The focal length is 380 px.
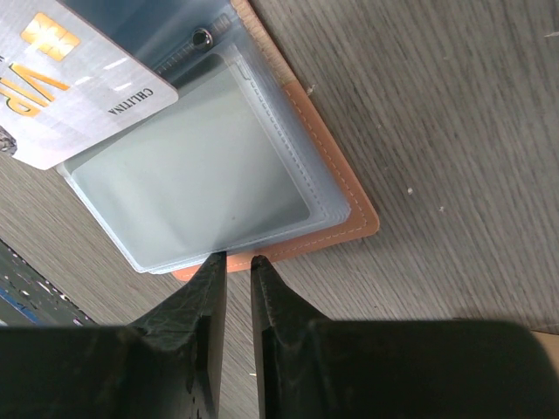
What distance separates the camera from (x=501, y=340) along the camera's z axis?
3.5cm

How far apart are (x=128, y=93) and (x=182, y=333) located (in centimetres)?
5.8

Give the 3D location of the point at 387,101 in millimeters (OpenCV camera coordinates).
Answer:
(29, -30, 107)

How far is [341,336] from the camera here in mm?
34

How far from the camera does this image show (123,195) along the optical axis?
135 mm

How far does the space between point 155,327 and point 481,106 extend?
0.096 m

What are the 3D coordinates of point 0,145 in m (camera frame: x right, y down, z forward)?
(-0.093, -0.022, 0.117)

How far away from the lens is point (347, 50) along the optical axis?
0.330 feet

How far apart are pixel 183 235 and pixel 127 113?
0.176 feet

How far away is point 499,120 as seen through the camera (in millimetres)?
103

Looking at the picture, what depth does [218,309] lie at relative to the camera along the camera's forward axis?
11.3cm

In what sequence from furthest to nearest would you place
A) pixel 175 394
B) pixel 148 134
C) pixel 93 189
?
pixel 93 189 > pixel 148 134 > pixel 175 394

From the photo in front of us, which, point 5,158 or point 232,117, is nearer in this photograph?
point 232,117

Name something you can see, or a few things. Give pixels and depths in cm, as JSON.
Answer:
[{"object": "white credit card", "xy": [45, 79], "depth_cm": 8.6}]

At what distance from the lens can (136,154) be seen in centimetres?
12.2

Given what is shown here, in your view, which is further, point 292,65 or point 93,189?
point 93,189

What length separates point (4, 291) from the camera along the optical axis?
0.258 meters
